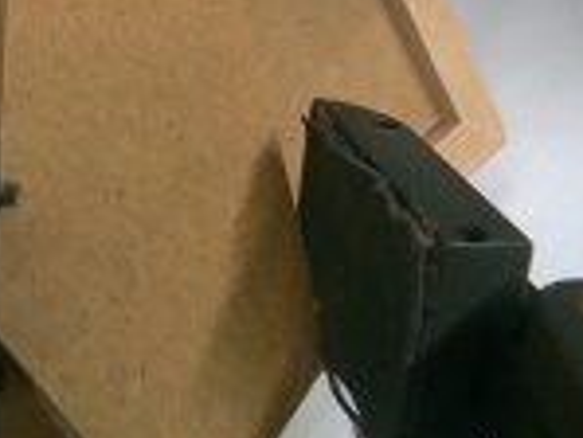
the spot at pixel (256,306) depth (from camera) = 9 centimeters
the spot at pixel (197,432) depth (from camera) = 8 centimeters
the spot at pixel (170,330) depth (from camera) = 8 centimeters
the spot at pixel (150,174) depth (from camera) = 9 centimeters
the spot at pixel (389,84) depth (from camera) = 15 centimeters
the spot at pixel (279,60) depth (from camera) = 13 centimeters
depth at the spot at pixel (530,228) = 18 centimeters
